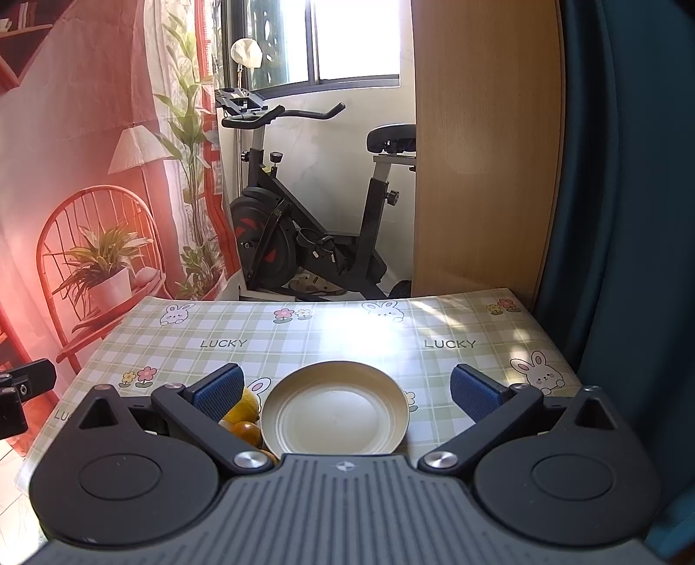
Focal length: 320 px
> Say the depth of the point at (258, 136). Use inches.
48.0
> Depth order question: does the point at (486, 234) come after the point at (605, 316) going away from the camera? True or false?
true
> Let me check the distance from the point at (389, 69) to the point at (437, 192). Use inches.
37.9
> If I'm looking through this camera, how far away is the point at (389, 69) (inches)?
48.4
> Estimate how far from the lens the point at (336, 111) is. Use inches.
46.8
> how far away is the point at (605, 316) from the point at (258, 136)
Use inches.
51.8
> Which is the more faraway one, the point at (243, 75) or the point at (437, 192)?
point at (243, 75)
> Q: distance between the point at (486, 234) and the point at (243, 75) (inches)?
63.1
